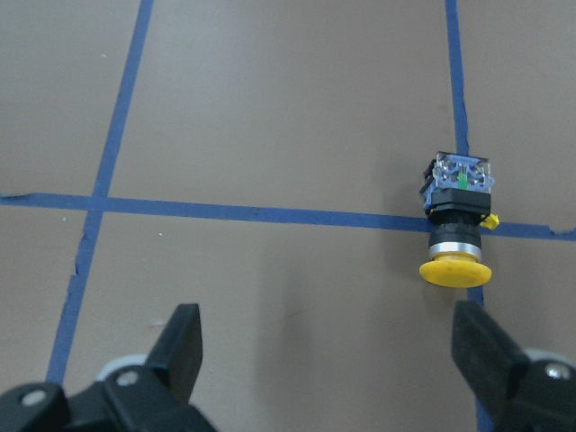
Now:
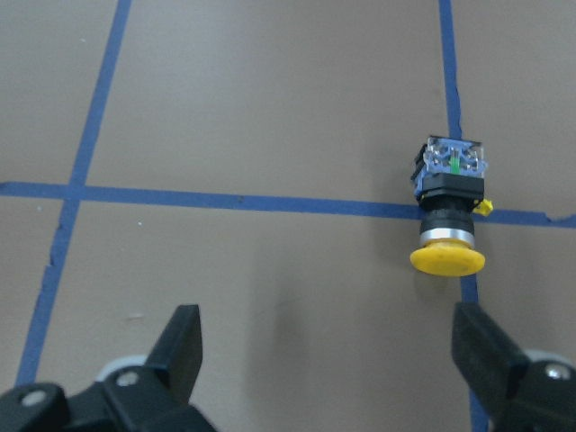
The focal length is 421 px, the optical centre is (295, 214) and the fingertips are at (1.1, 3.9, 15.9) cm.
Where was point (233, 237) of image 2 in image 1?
[249, 248]
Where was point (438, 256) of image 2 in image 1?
[447, 269]
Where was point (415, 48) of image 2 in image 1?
[423, 64]
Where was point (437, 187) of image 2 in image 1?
[446, 202]
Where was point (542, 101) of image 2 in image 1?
[547, 117]
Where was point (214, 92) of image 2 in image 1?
[230, 107]
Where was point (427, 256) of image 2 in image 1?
[436, 269]
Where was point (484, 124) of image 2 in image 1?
[491, 140]
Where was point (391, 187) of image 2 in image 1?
[401, 200]
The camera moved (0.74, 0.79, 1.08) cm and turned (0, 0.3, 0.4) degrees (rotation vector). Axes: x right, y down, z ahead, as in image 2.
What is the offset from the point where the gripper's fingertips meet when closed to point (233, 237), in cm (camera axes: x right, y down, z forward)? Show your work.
In image 1: (249, 248)
Lens distortion: small
With the camera's turn undone = (249, 248) rotated by (0, -0.3, -0.4) degrees = (247, 248)
Shift in x = 247 - 233 = 14 px
Pixels from centre = 247 - 295 = -48 px
Depth = (focal length × move right - pixels from centre × move ahead) / shift = (421 × 0.74 - (-48) × 1.08) / 14 = (311.54 - (-51.84)) / 14 = 363.38 / 14 = 26.0 cm
Right of the camera = (x - centre x) × depth / focal length = (233 - 295) × 26.0 / 421 = -3.8 cm
Down from the camera = (y - centre y) × depth / focal length = (237 - 214) × 26.0 / 421 = 1.4 cm
Offset = (right, down, depth) - fingertips = (-3.8, 1.4, 26.0) - (1.1, 3.9, 15.9) = (-4.9, -2.5, 10.1) cm
Between the fingers? no
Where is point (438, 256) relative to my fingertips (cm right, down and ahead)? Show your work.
In image 1: (447, 269)
Lens distortion: small
With the camera's turn undone = (447, 269) rotated by (0, -0.3, -0.4) degrees = (445, 268)
Shift in y = 268 - 256 = 12 px
Pixels from centre = 268 - 214 = 54 px
Depth = (focal length × move down - pixels from centre × move ahead) / shift = (421 × 0.79 - 54 × 1.08) / 12 = (332.59 - 58.32) / 12 = 274.27 / 12 = 22.9 cm
Right of the camera = (x - centre x) × depth / focal length = (438 - 295) × 22.9 / 421 = 7.8 cm
Down from the camera = (y - centre y) × depth / focal length = (256 - 214) × 22.9 / 421 = 2.3 cm
Offset = (right, down, depth) - fingertips = (7.8, 2.3, 22.9) - (1.1, 3.9, 15.9) = (6.7, -1.6, 7.0) cm
Between the fingers? no
